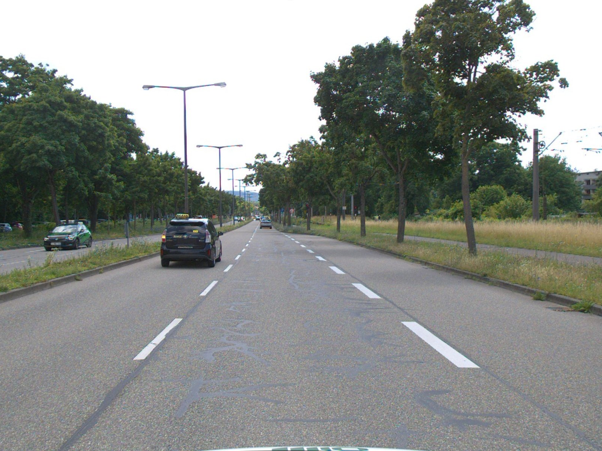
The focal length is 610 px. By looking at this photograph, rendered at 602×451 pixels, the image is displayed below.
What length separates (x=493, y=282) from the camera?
625 inches

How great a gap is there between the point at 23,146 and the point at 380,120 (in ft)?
84.6

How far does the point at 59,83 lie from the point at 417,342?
4561cm

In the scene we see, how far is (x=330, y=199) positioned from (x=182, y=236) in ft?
162

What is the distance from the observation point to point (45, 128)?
43971 millimetres

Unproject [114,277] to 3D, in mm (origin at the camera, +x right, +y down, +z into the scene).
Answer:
(-4934, 1326, 15950)

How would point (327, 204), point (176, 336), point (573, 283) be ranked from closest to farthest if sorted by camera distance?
point (176, 336) → point (573, 283) → point (327, 204)

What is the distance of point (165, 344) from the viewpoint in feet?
24.8

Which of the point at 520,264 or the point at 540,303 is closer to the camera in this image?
the point at 540,303

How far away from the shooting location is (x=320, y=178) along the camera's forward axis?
66228 millimetres

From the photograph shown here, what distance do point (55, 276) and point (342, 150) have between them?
3169 centimetres

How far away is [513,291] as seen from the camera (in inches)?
552

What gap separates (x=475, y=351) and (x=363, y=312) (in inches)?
124

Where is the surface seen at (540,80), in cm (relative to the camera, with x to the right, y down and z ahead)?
(833, -480, 2125)

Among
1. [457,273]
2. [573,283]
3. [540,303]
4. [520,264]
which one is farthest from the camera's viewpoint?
[457,273]

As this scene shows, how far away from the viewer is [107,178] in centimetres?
5704

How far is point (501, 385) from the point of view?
5851 millimetres

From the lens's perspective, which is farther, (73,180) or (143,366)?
(73,180)

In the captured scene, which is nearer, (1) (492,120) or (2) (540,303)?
(2) (540,303)

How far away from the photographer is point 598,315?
10443 millimetres

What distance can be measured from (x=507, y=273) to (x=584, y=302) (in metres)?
4.77

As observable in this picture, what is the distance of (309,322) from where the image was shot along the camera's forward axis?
9.50 metres

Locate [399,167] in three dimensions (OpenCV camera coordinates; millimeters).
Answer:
(5407, -3064, 33626)
